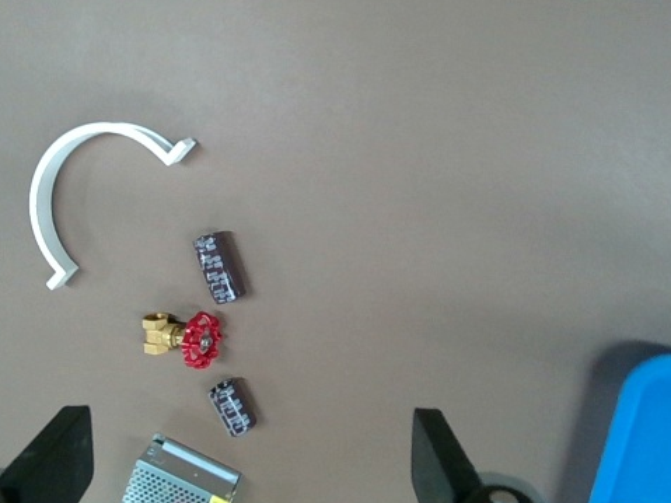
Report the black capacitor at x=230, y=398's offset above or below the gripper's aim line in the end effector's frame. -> Down by 12.1 centimeters
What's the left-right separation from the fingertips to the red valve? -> Left by 6.5 centimeters
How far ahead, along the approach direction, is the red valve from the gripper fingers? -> ~31.8 centimeters
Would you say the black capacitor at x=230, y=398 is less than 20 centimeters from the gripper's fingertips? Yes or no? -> No
